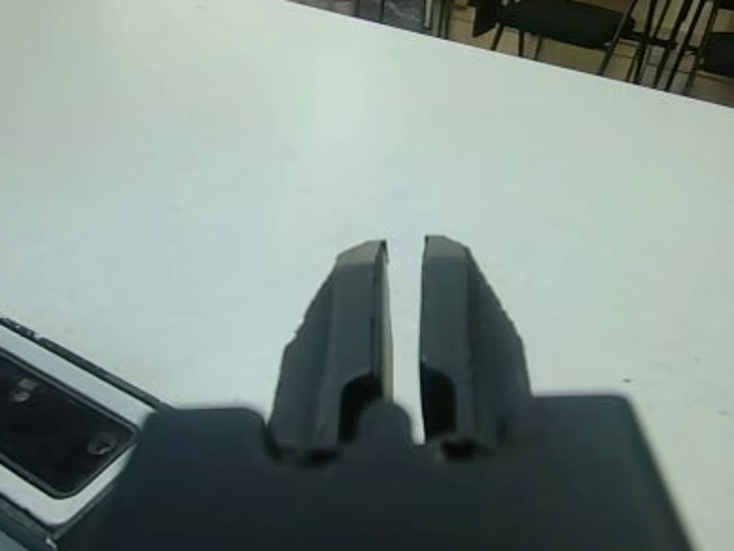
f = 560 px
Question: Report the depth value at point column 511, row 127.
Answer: I'd estimate 45 cm.

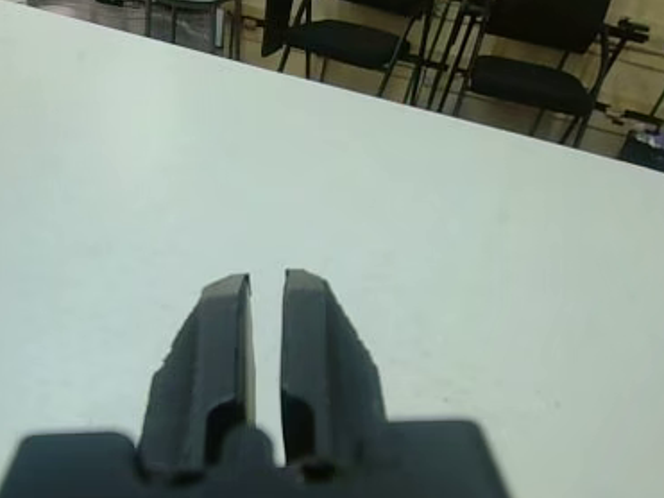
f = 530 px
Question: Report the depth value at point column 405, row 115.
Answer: I'd estimate 58 cm.

